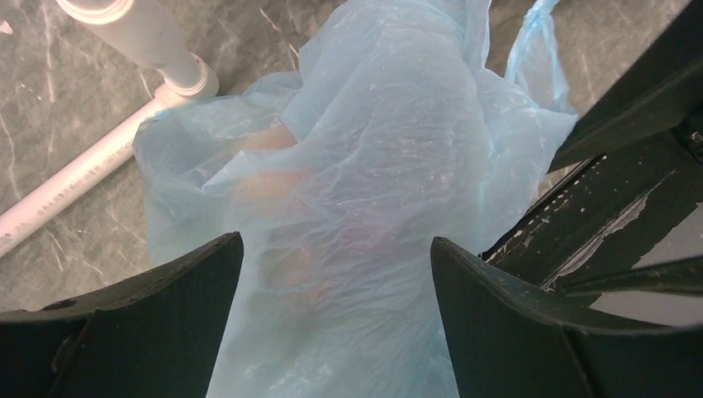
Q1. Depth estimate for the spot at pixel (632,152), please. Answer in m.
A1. 0.375 m.

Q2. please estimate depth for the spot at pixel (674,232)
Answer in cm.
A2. 38.6 cm.

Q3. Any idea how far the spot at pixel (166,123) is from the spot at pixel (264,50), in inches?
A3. 4.5 in.

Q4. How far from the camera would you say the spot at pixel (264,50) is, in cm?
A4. 32.7 cm.

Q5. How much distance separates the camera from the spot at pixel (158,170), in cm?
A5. 25.6 cm.

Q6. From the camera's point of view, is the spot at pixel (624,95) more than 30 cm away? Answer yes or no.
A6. No.

